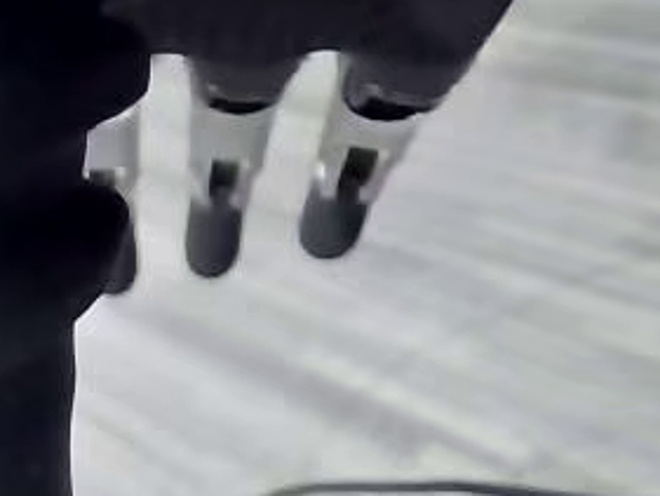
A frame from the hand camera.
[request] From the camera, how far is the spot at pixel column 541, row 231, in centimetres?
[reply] 63.0 cm or so.
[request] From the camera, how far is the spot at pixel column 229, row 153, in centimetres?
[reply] 17.2 cm or so.
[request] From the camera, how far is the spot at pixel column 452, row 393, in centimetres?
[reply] 61.1 cm or so.
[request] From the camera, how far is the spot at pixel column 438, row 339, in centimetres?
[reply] 63.0 cm or so.
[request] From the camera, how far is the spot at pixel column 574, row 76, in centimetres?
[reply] 66.4 cm or so.
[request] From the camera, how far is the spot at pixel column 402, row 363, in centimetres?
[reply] 63.2 cm or so.
